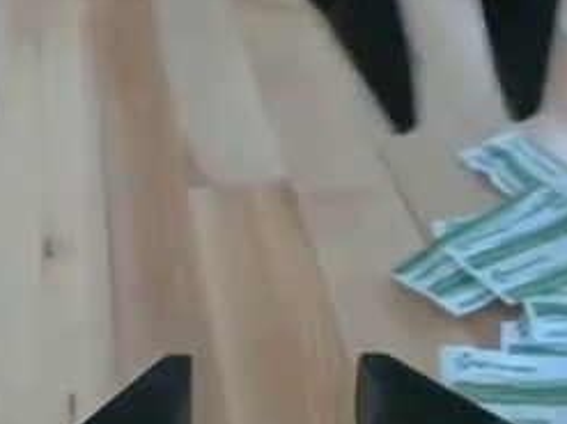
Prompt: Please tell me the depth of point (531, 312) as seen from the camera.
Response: About 26.4 cm.

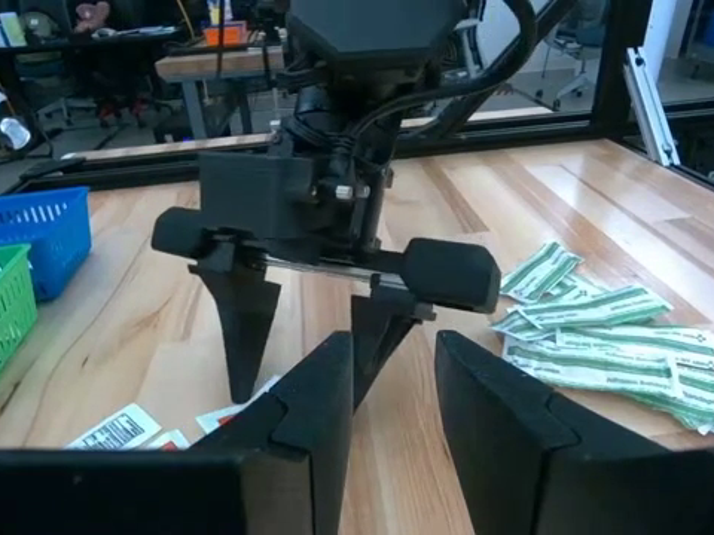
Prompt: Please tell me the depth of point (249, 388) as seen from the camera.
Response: About 26.4 cm.

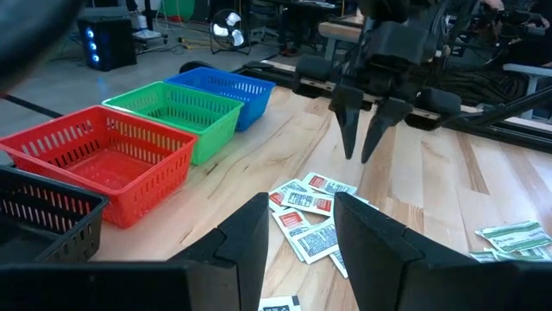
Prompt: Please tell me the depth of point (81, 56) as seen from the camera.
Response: About 337.6 cm.

